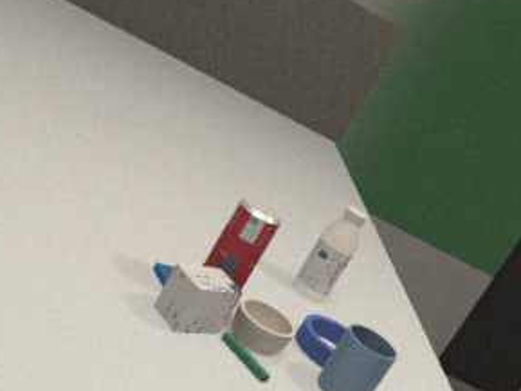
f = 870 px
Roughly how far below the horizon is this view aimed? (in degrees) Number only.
16
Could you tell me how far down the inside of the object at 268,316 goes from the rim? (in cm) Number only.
3
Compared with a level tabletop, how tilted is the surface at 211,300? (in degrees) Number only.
88
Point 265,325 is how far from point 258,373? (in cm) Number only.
11
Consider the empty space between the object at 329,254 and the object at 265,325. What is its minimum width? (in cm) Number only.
17
